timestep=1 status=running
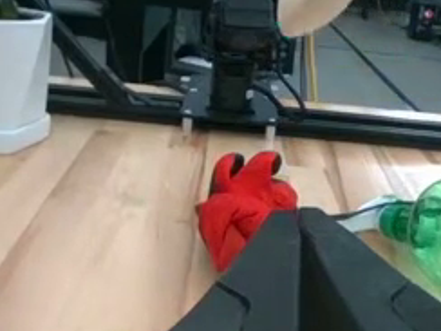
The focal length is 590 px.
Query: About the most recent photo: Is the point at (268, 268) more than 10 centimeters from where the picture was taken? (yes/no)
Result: no
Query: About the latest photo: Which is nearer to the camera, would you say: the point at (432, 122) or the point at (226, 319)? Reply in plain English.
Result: Comparing the point at (432, 122) and the point at (226, 319), the smaller distance from the camera belongs to the point at (226, 319).
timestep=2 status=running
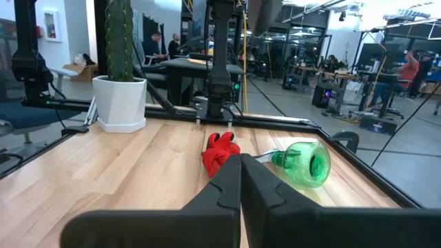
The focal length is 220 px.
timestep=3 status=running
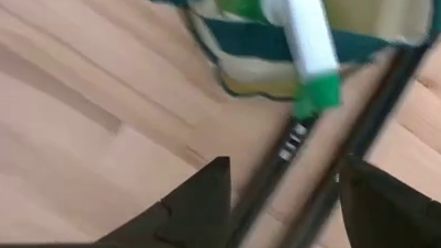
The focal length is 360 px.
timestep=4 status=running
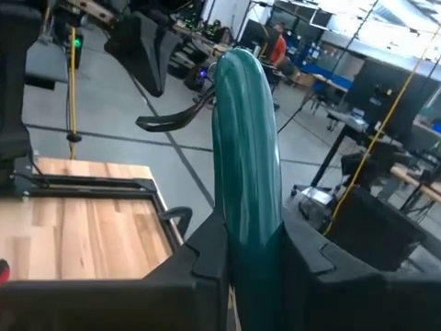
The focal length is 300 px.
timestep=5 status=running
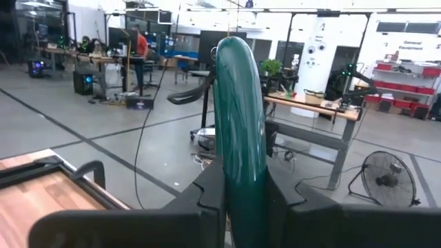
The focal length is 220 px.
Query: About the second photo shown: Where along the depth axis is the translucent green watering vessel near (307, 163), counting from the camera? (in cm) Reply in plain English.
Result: The camera is separated from the translucent green watering vessel near (307, 163) by 41.7 centimeters.
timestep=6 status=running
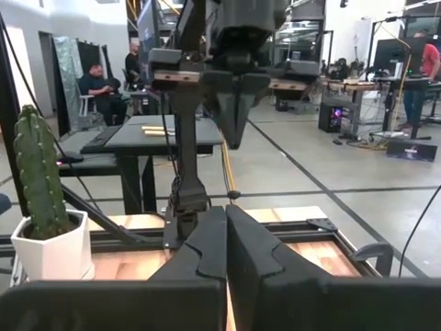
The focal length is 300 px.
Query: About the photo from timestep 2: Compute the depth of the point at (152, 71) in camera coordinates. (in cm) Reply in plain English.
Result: Measured from the camera, the point at (152, 71) is 132.9 centimeters away.
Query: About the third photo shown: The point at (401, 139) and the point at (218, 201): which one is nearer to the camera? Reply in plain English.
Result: Of the two, the point at (401, 139) and the point at (218, 201), the one nearest the camera is the point at (218, 201).
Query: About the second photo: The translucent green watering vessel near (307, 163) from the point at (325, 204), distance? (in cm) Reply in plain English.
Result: The distance of the translucent green watering vessel near (307, 163) from the point at (325, 204) is about 8.1 centimeters.
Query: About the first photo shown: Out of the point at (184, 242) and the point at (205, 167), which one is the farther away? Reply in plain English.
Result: Comparing the point at (184, 242) with the point at (205, 167), the object at greater depth is the point at (205, 167).
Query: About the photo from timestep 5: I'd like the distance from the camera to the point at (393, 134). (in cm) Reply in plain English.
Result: The distance from the camera to the point at (393, 134) is 458.2 centimeters.
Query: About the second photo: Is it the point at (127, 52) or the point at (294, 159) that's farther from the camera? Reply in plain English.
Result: Of the point at (127, 52) and the point at (294, 159), the one farther from the camera is the point at (127, 52).
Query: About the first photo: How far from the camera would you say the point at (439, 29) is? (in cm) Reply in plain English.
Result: Seen from the camera, the point at (439, 29) lies at a depth of 638.2 centimeters.
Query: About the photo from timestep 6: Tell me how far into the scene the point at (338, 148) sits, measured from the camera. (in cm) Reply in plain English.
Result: Judging by eye, the point at (338, 148) is 454.2 centimeters from the camera.
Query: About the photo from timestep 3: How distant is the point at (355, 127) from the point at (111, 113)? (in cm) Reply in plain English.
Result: The straight-line distance between the point at (111, 113) and the point at (355, 127) is 21.8 centimeters.
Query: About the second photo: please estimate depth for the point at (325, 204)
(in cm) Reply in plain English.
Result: The point at (325, 204) is at a depth of 40.6 centimeters.
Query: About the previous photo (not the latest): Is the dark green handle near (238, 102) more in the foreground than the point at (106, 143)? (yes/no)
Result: yes
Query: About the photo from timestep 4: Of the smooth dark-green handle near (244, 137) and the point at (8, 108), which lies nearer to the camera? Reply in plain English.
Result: For the smooth dark-green handle near (244, 137) versus the point at (8, 108), closer to the camera is the smooth dark-green handle near (244, 137).
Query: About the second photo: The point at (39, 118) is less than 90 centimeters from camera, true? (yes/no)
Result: no
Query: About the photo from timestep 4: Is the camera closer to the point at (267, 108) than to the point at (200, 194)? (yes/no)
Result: yes
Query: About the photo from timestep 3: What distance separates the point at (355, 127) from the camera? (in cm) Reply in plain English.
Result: The camera depth at the point at (355, 127) is 31.9 centimeters.
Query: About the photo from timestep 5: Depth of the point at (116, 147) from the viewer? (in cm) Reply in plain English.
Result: The distance from the camera to the point at (116, 147) is 278.0 centimeters.
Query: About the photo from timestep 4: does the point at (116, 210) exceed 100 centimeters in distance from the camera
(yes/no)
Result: no
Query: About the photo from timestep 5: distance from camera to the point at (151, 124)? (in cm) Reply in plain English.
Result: The z-distance from the camera to the point at (151, 124) is 369.1 centimeters.
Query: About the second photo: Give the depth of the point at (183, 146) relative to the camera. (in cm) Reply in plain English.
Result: The camera sees the point at (183, 146) at a depth of 56.9 centimeters.
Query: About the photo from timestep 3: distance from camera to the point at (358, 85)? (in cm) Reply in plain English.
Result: From the lens, the point at (358, 85) is about 32.0 centimeters away.
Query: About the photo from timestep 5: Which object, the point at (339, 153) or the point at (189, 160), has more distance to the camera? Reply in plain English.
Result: Between the point at (339, 153) and the point at (189, 160), the greater distance from the camera belongs to the point at (189, 160).
